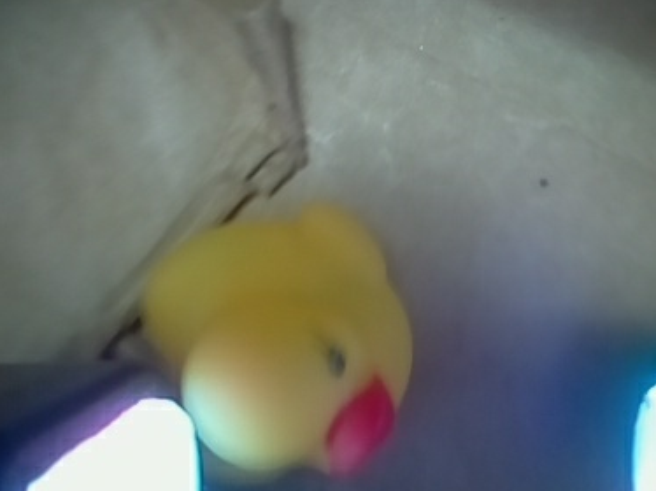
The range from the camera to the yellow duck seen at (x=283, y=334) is 76 mm.
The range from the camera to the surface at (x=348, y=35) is 86 mm.
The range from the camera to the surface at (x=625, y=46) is 81 mm.
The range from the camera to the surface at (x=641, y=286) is 83 mm.
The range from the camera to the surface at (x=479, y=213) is 85 mm.
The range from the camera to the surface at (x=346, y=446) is 76 mm.
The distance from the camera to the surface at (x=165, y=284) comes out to 88 mm.
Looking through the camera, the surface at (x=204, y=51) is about 88 mm away.
